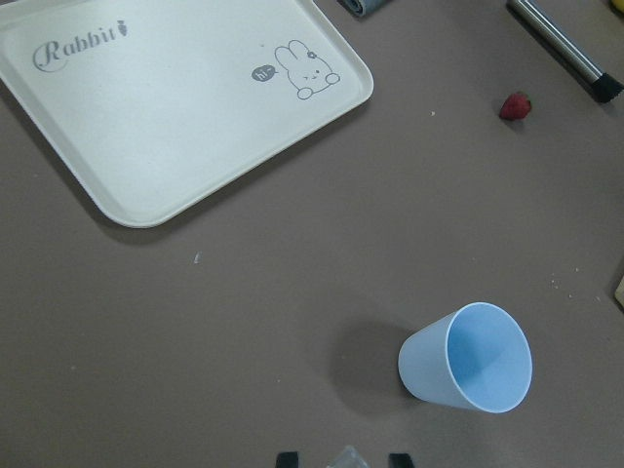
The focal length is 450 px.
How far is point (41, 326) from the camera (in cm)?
30.2
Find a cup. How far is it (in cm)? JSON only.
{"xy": [466, 361], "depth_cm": 38.2}
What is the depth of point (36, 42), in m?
0.370
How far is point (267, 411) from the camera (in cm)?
33.4
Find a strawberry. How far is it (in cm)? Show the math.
Position in the image: (517, 106)
Endpoints: (505, 100), (526, 114)
Size in pixels = √((526 - 505)² + (114 - 100)²) = 25 px
Actual size ≈ 3.0 cm
Distance = focal length × actual size / size in pixels = 450 × 3.0 / 25 = 54.0 cm
